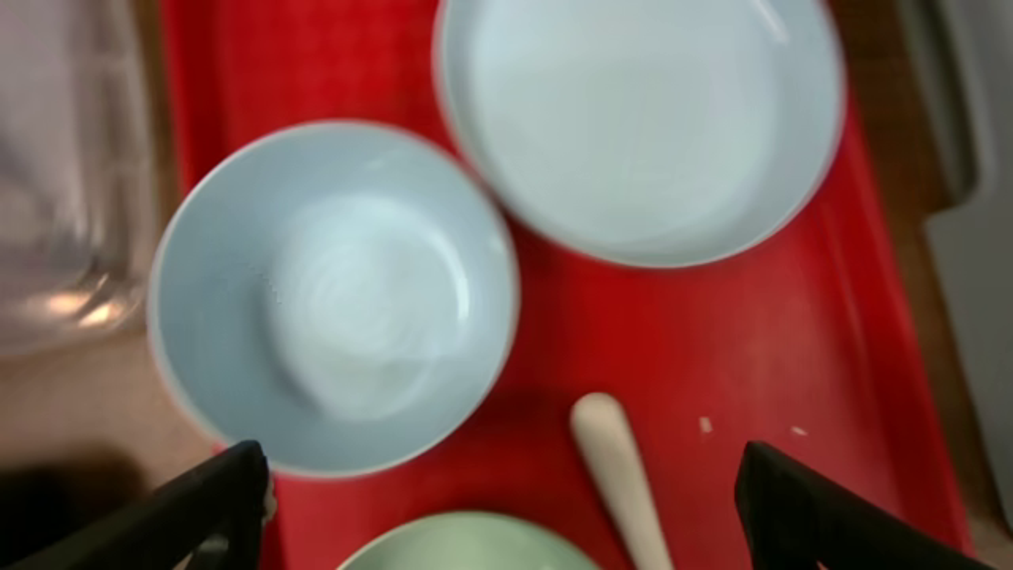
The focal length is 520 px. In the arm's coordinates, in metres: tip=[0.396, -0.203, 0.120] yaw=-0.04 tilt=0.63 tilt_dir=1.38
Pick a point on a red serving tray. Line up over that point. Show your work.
Red serving tray: at (757, 341)
Going straight down, the gripper lands at: (472, 415)
Error right in the picture ~ 0.131 m
Error up in the picture ~ 0.032 m
Picture right, in the arm's axes = (cos(yaw), sin(yaw)) = (cos(-0.04), sin(-0.04)) = (0.999, -0.040)
Picture up, in the arm's axes = (-sin(yaw), cos(yaw)) = (0.040, 0.999)
Move = error right * picture right + error up * picture up = 0.131 * (0.999, -0.040) + 0.032 * (0.040, 0.999) = (0.132, 0.027) m
New position = tip + move = (0.396, -0.203) + (0.132, 0.027) = (0.528, -0.176) m
Length of the move = sqrt(0.132**2 + 0.027**2) = 0.135 m
Lined up to begin with (within 0.02 m)? 0.135 >= 0.02, so no
